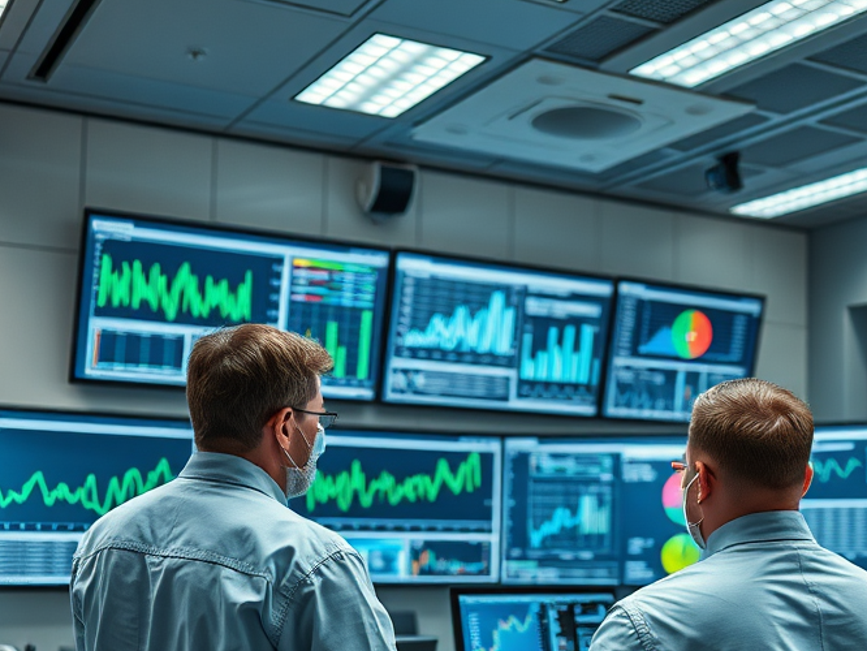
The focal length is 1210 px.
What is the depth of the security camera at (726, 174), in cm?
405.5
